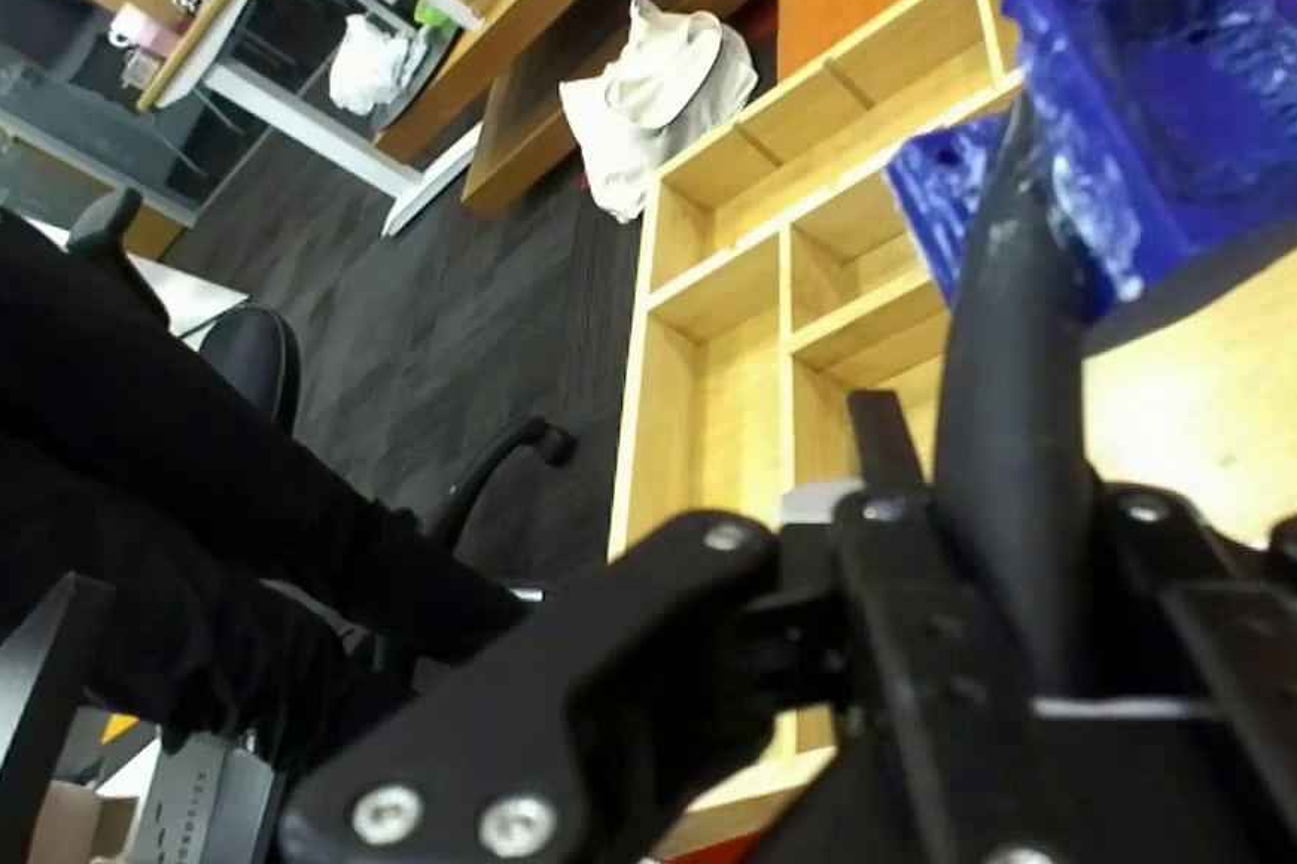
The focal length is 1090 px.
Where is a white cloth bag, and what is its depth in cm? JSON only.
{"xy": [654, 105], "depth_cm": 182.7}
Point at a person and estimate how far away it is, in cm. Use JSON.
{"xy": [106, 419], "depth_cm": 86.3}
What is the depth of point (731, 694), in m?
0.120
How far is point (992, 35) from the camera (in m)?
0.394
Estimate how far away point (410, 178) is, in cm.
282.7
